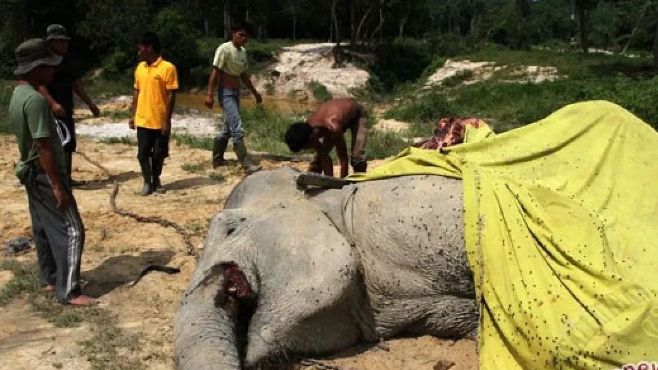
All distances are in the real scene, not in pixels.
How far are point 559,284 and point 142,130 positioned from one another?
5.36 m

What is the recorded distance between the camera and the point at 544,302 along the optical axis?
3051 mm

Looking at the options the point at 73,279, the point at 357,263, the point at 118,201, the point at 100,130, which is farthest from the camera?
the point at 100,130

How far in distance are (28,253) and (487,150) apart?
3870 millimetres

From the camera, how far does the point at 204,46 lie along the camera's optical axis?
33.9 metres

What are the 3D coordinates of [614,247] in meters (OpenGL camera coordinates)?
(1.43, -0.31, -3.24)

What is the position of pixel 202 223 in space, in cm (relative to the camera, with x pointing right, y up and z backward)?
(-121, -37, -620)

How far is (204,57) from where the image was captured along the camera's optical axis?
30.7m

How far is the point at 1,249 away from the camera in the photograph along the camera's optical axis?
551cm

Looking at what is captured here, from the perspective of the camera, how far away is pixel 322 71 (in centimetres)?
2911

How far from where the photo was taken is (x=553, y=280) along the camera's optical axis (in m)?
3.12

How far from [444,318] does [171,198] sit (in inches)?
172

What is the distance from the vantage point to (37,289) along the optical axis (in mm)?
4531

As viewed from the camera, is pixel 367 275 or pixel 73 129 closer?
pixel 367 275

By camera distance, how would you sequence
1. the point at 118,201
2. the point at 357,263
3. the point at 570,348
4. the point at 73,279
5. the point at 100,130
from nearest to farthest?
the point at 570,348 → the point at 357,263 → the point at 73,279 → the point at 118,201 → the point at 100,130

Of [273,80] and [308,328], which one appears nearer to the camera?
[308,328]

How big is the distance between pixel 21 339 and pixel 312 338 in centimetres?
173

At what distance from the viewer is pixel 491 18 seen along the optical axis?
240 feet

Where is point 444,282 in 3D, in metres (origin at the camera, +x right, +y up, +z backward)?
(0.63, -0.53, -3.52)

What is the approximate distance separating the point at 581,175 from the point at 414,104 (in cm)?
1391

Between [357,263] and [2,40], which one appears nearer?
[357,263]

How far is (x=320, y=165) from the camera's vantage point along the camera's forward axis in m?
5.90

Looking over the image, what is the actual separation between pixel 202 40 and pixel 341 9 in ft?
26.7
